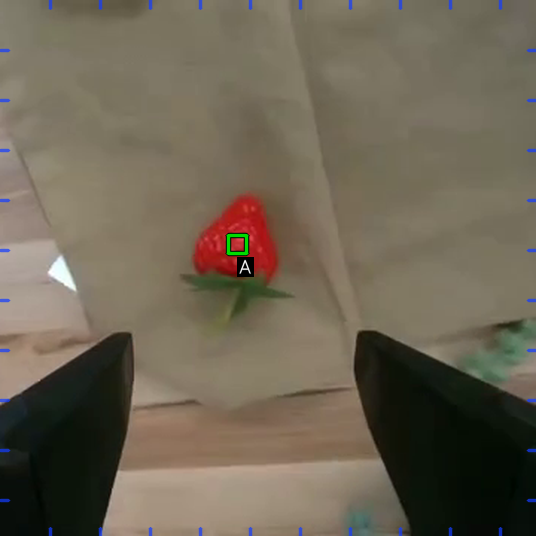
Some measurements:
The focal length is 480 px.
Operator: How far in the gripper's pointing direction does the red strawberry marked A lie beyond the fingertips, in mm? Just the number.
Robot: 72
